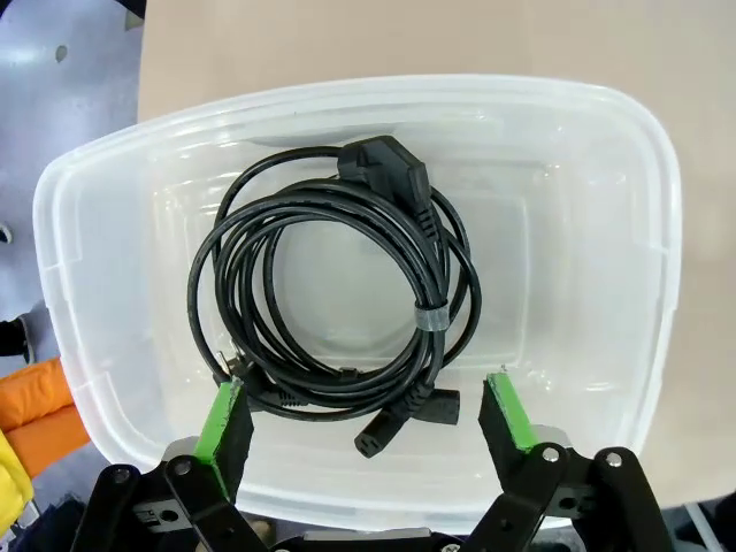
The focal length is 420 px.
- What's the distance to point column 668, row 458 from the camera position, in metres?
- It's about 0.279 m away.
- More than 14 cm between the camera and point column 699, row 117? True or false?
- True
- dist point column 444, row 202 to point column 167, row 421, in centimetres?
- Straight line: 25.1 cm.
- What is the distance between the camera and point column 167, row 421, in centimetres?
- Roughly 27.9 cm from the viewpoint.
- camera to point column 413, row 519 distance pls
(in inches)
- About 7.8 in.
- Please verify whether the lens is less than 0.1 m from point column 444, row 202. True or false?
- False
